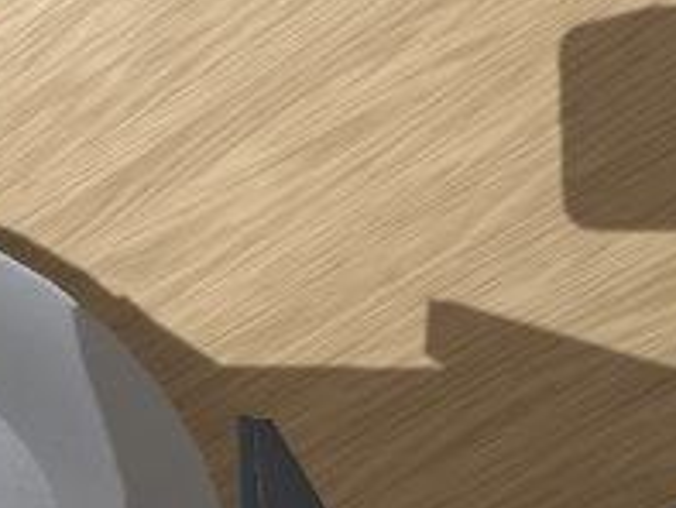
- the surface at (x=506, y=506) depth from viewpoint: 29.3 centimeters
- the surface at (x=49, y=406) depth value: 25.0 centimeters
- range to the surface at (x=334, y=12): 23.0 centimeters
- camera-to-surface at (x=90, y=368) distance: 23.8 centimeters
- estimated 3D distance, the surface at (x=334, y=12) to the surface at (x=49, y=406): 14.4 centimeters
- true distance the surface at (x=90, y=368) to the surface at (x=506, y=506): 14.5 centimeters
